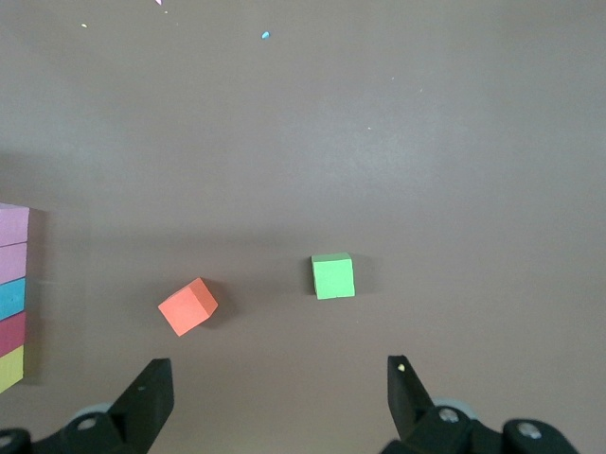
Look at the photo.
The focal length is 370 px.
**Question:** How far away does the green cube sit from the point where this was shot? (Unit: mm)
**Answer:** about 562 mm

**Question:** If you want to line up with the green cube, is it a left or a right move?
**Answer:** right

